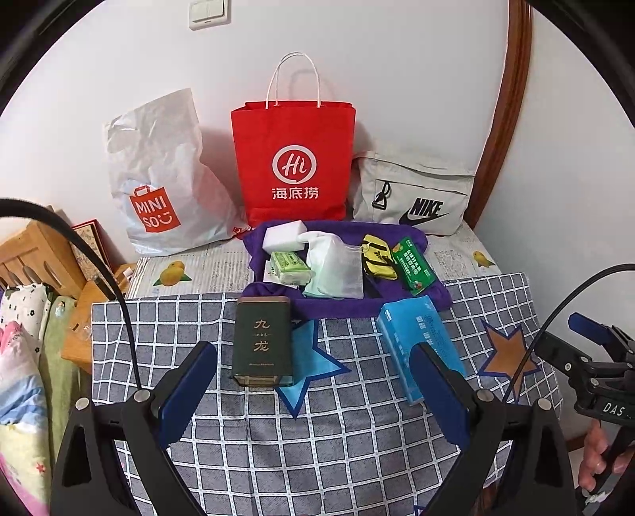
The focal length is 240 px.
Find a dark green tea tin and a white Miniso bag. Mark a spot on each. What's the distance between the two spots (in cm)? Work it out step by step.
Dark green tea tin: at (263, 341), depth: about 30.4 cm
White Miniso bag: at (159, 187), depth: about 33.4 cm
Offset across the image: about 30.6 cm
Depth offset = 33.4 - 30.4 = 3.0 cm
Distance = sqrt(offset across the image^2 + depth offset^2) = sqrt(30.6^2 + 3.0^2) = 30.7 cm
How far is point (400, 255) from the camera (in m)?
0.481
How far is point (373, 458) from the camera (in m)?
0.257
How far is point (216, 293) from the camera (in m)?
0.400
